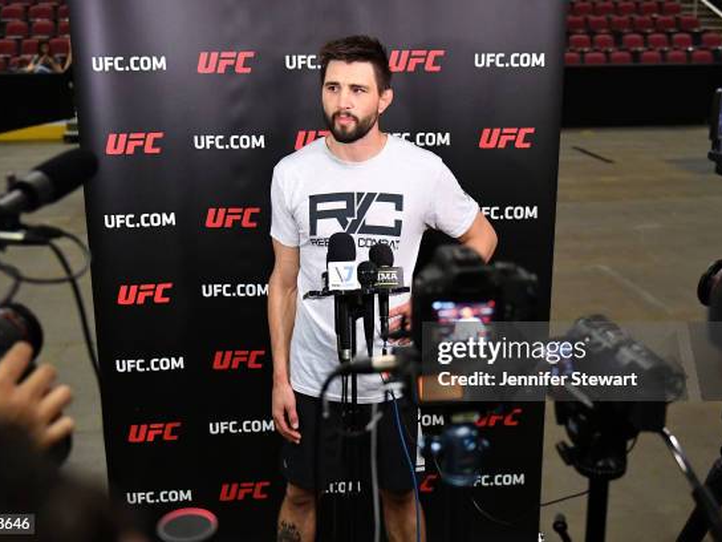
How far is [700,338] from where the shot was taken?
8.15ft

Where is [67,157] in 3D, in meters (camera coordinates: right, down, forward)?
(-0.61, -0.24, 1.65)

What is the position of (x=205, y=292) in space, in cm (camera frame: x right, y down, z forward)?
(-65, 9, 330)

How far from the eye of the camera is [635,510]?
3.68m

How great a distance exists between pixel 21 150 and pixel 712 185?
404 inches

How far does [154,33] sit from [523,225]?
5.45 ft

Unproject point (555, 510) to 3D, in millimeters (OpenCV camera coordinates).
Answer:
(902, 1111, 3692)

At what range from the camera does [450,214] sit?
9.17ft

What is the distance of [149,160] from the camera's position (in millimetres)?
3111

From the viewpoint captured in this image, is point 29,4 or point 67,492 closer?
point 67,492

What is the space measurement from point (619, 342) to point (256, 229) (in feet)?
6.57

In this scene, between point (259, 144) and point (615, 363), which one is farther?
point (259, 144)

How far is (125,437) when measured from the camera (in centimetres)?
333

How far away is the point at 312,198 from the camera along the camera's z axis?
270 cm

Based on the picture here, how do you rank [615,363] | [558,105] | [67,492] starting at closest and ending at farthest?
[67,492]
[615,363]
[558,105]

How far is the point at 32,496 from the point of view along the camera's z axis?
2.06 ft

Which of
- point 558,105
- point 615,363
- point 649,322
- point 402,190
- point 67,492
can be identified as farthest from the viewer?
point 649,322

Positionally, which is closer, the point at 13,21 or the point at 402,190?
the point at 402,190

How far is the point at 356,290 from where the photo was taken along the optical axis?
6.89 feet

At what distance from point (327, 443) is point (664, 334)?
1.51m

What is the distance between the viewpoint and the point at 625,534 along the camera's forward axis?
3.50 meters

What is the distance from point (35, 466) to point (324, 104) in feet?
7.10

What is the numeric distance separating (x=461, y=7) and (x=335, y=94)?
2.60 ft
